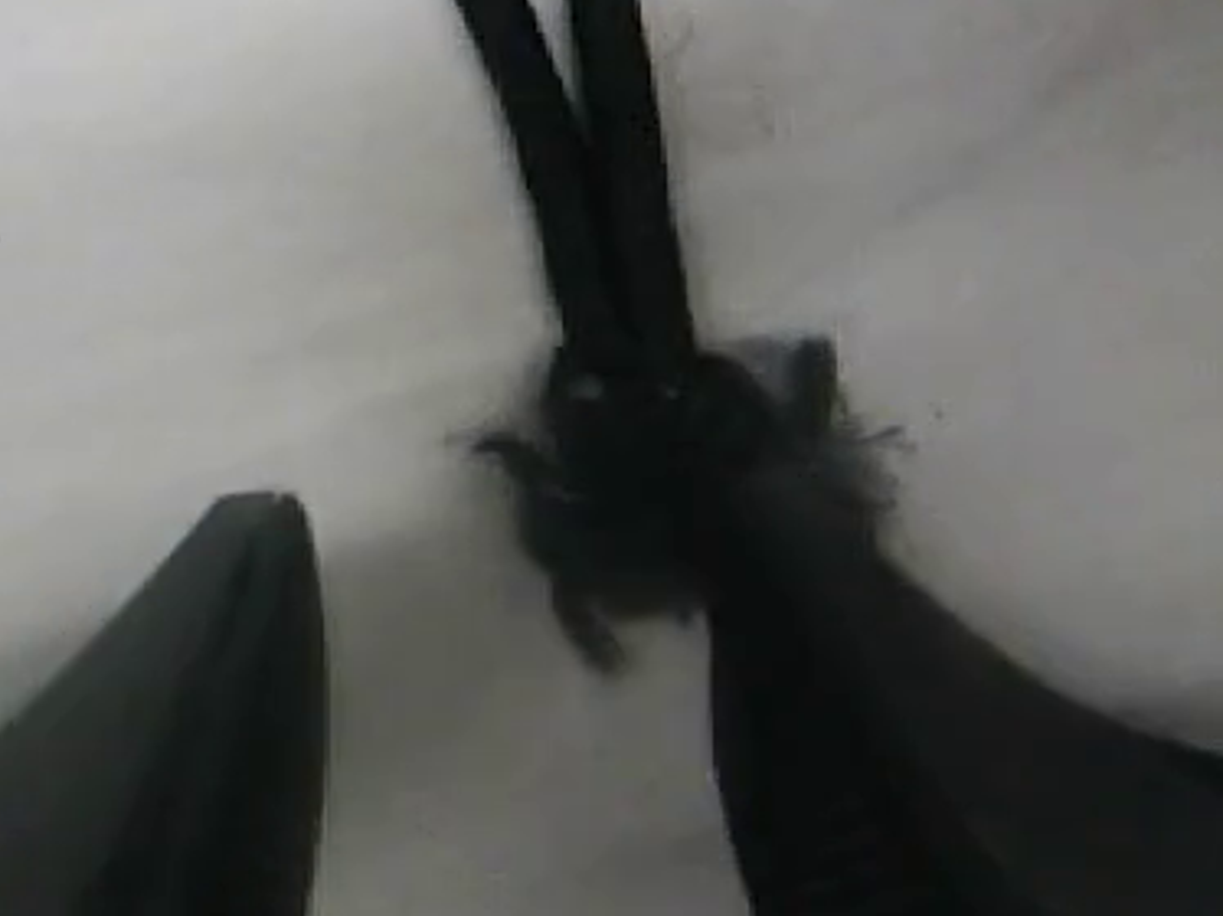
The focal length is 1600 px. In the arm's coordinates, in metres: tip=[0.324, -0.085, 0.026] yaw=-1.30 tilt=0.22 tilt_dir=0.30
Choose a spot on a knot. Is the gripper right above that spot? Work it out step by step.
Knot: pixel (639, 469)
Spot straight below the gripper: (521, 487)
Error right in the image: about 0.012 m
Error up in the image: about 0.003 m
Image right, in the arm's axes = (cos(yaw), sin(yaw)) = (cos(-1.30), sin(-1.30)) = (0.267, -0.964)
Image up, in the arm's axes = (-sin(yaw), cos(yaw)) = (0.964, 0.267)
Move = error right * image right + error up * image up = 0.012 * (0.267, -0.964) + 0.003 * (0.964, 0.267) = (0.006, -0.011) m
Target = tip + move = (0.324, -0.085) + (0.006, -0.011) = (0.330, -0.096) m
Distance to move = sqrt(0.006^2 + (-0.011)^2) = 0.013 m
Lined up (within 0.02 m)? 0.013 < 0.02, so yes
